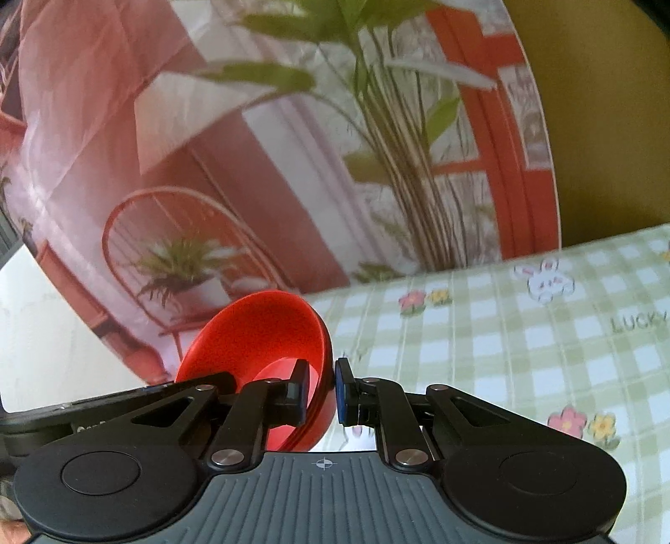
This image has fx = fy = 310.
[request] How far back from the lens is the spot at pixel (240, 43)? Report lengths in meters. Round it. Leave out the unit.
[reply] 0.31
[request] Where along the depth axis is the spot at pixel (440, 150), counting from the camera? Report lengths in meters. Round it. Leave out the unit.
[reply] 0.38
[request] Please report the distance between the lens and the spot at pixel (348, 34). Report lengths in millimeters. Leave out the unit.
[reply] 292
